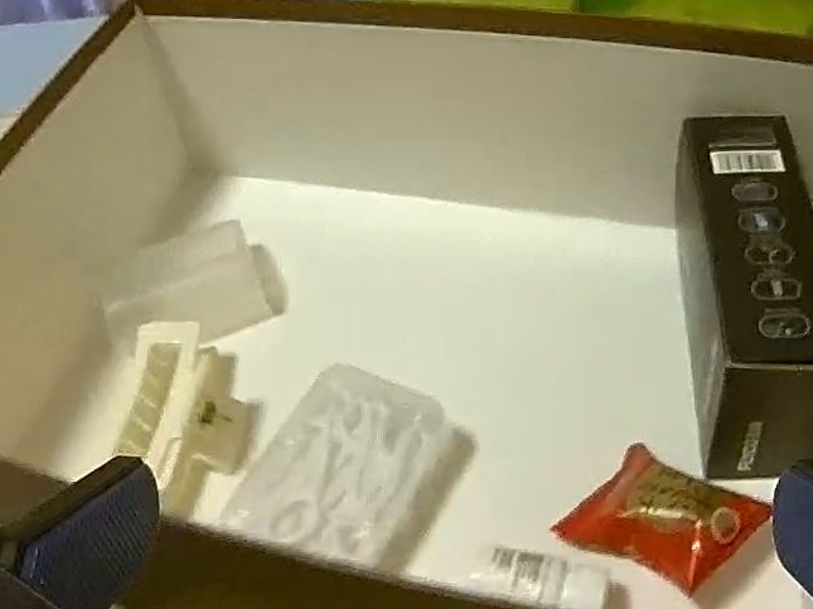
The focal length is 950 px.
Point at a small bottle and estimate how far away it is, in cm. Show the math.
Pixel: (564, 578)
Edges: (478, 567), (608, 593)
Apparent size = sqrt((608 - 478)**2 + (593 - 567)**2) = 133 px
Real size ~ 4.6 cm
Distance from the camera = focal length * real size / apparent size = 950 * 4.6 / 133 = 32.9 cm
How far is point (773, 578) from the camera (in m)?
0.317
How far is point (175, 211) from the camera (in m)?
0.483
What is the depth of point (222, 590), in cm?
25.9
